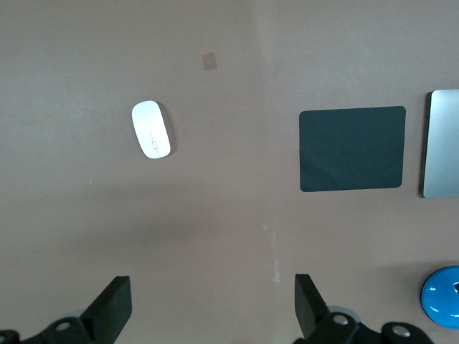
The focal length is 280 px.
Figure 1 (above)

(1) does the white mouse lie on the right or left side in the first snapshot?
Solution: left
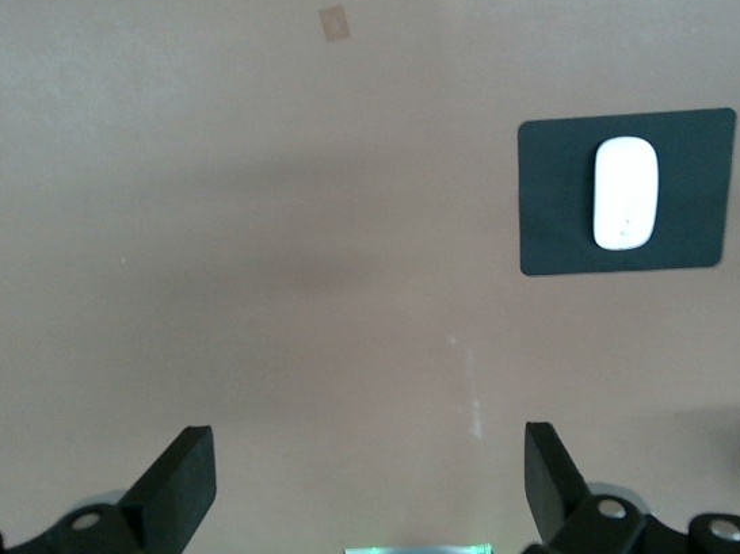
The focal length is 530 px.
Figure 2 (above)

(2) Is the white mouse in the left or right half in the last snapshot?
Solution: right
